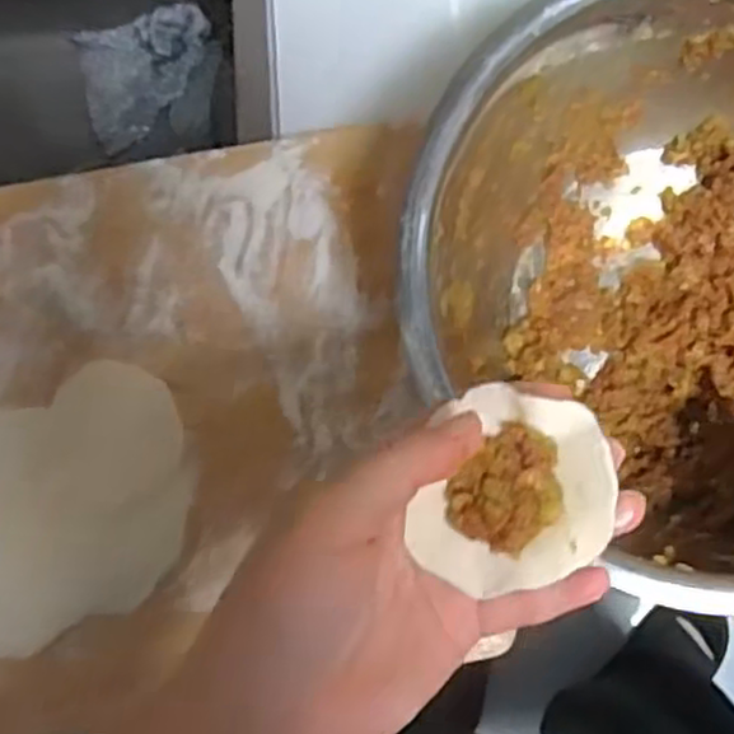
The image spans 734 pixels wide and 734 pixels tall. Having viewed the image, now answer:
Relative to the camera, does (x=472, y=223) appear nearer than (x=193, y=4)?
Yes

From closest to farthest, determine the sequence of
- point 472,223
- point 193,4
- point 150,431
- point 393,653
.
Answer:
point 393,653, point 472,223, point 150,431, point 193,4

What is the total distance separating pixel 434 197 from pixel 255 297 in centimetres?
14.6

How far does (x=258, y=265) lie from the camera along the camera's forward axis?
1.670 feet

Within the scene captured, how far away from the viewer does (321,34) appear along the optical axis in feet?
1.889

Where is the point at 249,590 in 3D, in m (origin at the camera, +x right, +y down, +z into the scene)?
(-0.031, 0.063, 0.267)

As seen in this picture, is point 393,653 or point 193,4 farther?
point 193,4

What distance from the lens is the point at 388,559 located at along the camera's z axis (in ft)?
0.939

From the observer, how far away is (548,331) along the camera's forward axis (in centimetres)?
48.4

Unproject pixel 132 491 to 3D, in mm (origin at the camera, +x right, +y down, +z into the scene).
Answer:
(-118, 65, 507)

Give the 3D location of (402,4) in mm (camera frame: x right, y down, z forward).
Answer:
(27, -245, 616)

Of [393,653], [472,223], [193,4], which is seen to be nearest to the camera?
[393,653]

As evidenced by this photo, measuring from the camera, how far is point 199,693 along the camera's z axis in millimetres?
269

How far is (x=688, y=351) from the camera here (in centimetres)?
46.3

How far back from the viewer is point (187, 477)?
50.3cm

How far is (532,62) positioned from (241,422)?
23.6 centimetres

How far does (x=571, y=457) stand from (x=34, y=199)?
1.218 feet

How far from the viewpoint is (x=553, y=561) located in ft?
0.920

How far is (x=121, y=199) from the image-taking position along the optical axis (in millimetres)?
528

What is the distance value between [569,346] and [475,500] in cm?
22.2

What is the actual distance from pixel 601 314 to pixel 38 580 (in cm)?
32.7

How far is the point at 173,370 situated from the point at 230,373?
1.18 inches
